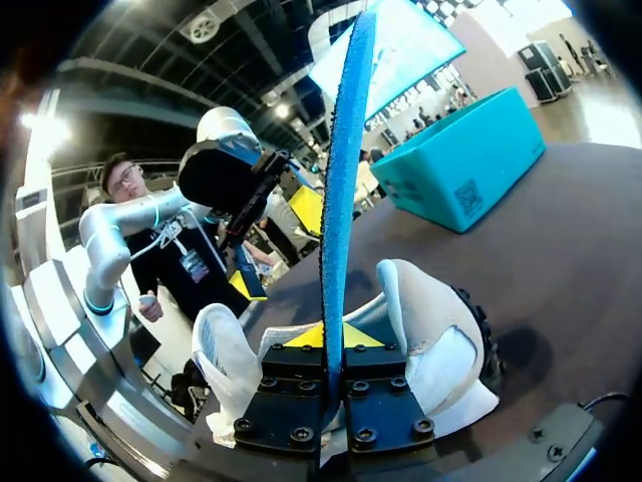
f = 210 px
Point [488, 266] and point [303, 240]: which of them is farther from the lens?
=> point [303, 240]
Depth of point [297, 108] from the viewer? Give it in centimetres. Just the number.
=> 548
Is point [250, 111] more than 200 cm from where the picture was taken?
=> Yes
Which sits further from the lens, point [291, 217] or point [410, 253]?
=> point [291, 217]
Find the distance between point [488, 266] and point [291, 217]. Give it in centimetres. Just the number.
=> 311
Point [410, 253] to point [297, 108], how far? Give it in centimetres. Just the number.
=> 682
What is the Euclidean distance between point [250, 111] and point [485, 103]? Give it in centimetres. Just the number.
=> 627
